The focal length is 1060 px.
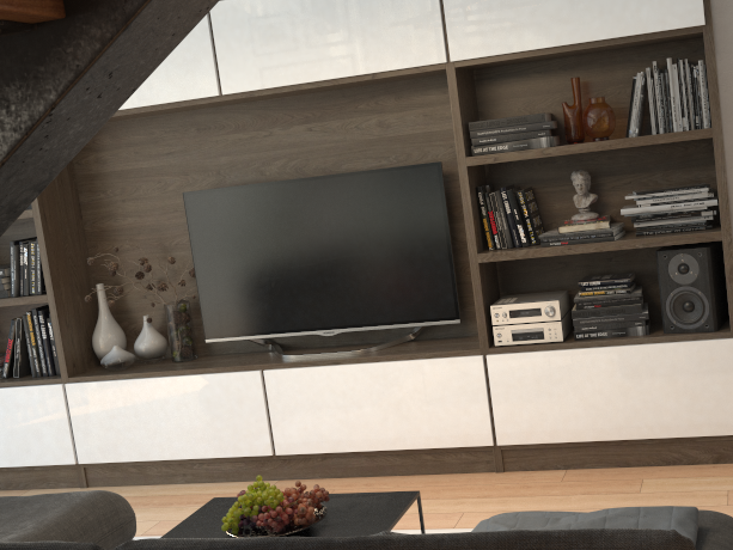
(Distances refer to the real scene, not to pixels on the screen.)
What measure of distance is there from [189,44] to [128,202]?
94 cm

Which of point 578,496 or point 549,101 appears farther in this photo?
point 549,101

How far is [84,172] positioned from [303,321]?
1330 mm

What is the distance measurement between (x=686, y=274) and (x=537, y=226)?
0.65 meters

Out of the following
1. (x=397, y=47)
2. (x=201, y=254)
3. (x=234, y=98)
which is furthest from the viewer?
(x=201, y=254)

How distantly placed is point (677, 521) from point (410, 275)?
2.33 metres

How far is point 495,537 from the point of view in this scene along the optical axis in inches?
41.3

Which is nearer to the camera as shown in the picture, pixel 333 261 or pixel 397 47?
pixel 397 47

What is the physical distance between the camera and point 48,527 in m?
3.22

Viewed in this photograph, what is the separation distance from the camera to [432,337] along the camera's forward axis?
15.5ft

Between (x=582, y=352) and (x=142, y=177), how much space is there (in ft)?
7.37

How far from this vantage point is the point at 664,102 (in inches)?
159

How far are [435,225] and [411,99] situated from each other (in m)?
0.56

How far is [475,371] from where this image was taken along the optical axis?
4338 mm

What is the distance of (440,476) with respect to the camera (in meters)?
4.46

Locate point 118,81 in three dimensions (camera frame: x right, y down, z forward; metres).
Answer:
(-0.21, -0.17, 0.93)

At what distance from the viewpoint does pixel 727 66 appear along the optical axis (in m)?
4.15

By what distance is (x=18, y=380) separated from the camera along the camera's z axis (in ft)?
16.8

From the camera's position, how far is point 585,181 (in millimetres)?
4270

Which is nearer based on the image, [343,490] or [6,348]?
[343,490]

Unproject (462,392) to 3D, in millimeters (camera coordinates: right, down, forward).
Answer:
(396, 487, 4369)

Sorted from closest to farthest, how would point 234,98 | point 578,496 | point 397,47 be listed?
point 578,496 < point 397,47 < point 234,98

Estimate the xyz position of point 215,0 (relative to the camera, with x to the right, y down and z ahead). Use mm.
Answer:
(-129, -237, 929)
